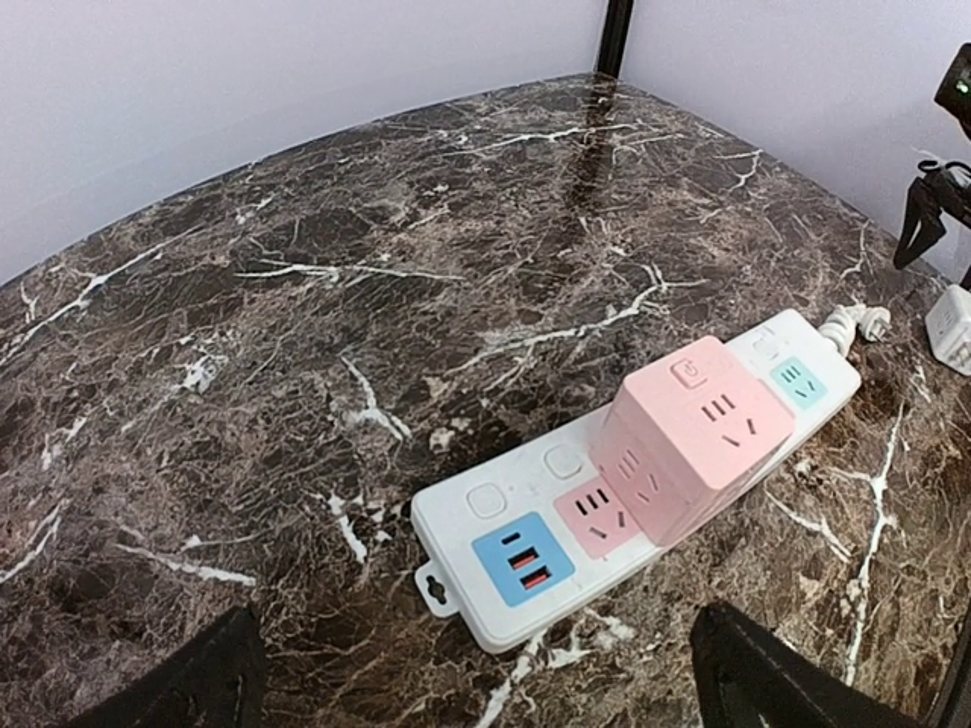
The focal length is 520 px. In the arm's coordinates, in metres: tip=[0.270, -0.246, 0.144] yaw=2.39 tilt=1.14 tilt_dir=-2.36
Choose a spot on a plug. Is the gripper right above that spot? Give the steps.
Plug: at (692, 425)
Spot straight below the gripper: (457, 698)
Offset right in the image: about 0.085 m
Offset up in the image: about 0.085 m
Image right, in the arm's axes = (cos(yaw), sin(yaw)) = (cos(2.39), sin(2.39)) = (-0.731, 0.683)
Image up, in the arm's axes = (-sin(yaw), cos(yaw)) = (-0.683, -0.731)
Move = offset right * image right + offset up * image up = 0.085 * (-0.731, 0.683) + 0.085 * (-0.683, -0.731) = (-0.120, -0.004) m
New position = tip + move = (0.270, -0.246) + (-0.120, -0.004) = (0.150, -0.250) m
Length of the move = sqrt((-0.120)^2 + (-0.004)^2) = 0.120 m
Lined up (within 0.02 m)? 0.120 >= 0.02, so no
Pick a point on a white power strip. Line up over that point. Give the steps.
White power strip: at (490, 511)
Spot straight below the gripper: (457, 698)
Offset right in the image: about 0.013 m
Offset up in the image: about 0.079 m
Image right, in the arm's axes = (cos(yaw), sin(yaw)) = (cos(2.39), sin(2.39)) = (-0.731, 0.683)
Image up, in the arm's axes = (-sin(yaw), cos(yaw)) = (-0.683, -0.731)
Move = offset right * image right + offset up * image up = 0.013 * (-0.731, 0.683) + 0.079 * (-0.683, -0.731) = (-0.063, -0.049) m
New position = tip + move = (0.270, -0.246) + (-0.063, -0.049) = (0.207, -0.295) m
Length of the move = sqrt((-0.063)^2 + (-0.049)^2) = 0.080 m
Lined up already (within 0.02 m)? 0.080 >= 0.02, so no
